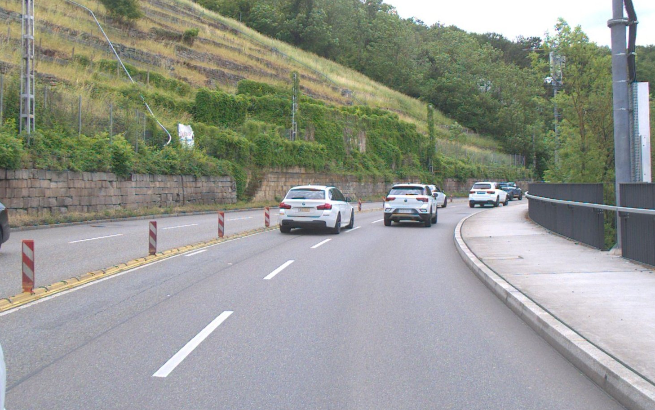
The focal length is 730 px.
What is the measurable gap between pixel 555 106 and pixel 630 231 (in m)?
15.0

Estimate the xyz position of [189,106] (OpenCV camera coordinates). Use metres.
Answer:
(-8.48, -5.73, 44.26)

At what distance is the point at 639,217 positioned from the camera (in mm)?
12507

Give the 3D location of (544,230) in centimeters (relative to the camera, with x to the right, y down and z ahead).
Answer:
(617, 68, 2071)

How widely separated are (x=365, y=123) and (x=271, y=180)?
21.9 meters

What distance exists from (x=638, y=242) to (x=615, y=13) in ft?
14.5

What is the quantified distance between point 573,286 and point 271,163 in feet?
120

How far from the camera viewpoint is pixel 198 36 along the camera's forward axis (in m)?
67.8

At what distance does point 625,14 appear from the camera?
14021 millimetres

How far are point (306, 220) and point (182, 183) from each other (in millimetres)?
14560

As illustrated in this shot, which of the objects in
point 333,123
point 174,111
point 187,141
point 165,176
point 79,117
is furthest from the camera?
point 333,123

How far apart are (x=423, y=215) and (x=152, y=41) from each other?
117 ft

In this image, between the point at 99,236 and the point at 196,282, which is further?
the point at 99,236

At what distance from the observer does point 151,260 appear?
547 inches

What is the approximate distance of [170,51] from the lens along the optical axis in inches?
2159

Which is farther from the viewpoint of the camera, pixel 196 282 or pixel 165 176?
pixel 165 176

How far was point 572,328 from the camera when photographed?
7.27 metres

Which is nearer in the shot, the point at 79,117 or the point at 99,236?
the point at 99,236

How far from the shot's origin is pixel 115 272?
12182mm

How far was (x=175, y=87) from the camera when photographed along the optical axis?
152 ft

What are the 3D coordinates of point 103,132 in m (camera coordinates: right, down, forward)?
(-10.15, -3.12, 32.65)

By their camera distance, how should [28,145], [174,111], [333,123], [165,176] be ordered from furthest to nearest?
[333,123]
[174,111]
[165,176]
[28,145]

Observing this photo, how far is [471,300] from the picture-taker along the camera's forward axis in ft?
33.0
